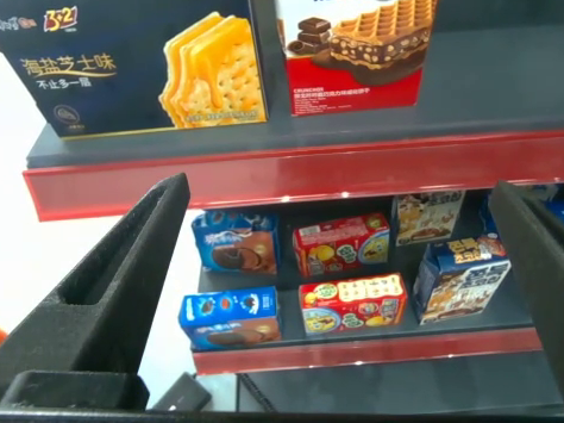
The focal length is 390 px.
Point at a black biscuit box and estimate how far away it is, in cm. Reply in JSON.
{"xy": [124, 66], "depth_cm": 25.2}
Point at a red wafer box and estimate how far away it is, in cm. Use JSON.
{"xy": [356, 48], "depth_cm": 25.8}
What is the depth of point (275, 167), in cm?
28.2
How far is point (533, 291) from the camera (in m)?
0.10
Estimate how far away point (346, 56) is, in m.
0.26
